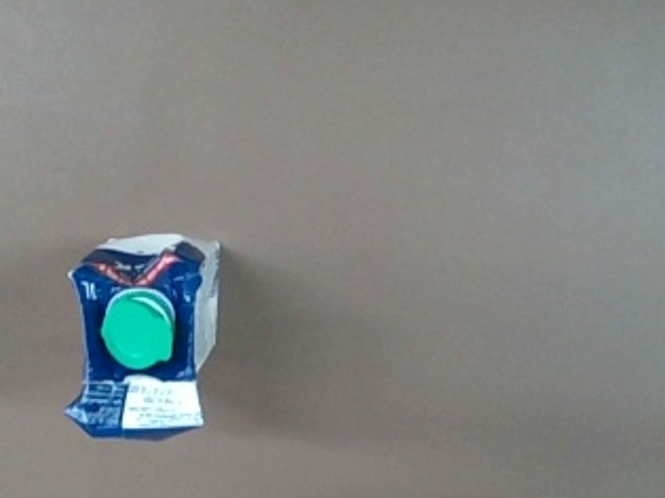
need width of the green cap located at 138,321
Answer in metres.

Best guess: 0.031 metres.

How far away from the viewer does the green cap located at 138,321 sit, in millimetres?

Its depth is about 344 millimetres.

